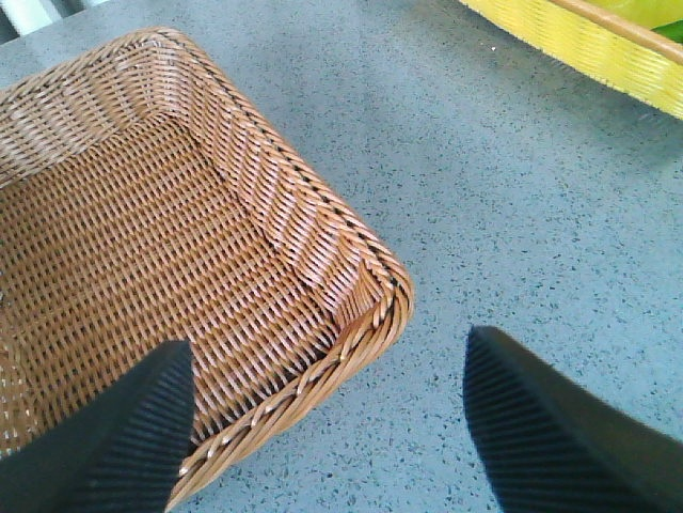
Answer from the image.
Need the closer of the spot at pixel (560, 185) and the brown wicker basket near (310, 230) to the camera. The brown wicker basket near (310, 230)
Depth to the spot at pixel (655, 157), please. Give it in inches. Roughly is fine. About 14 in
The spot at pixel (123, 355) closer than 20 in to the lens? Yes
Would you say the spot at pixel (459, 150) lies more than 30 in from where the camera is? No
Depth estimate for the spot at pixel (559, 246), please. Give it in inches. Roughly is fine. About 13 in
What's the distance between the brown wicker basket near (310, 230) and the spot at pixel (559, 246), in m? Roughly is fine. About 0.16 m
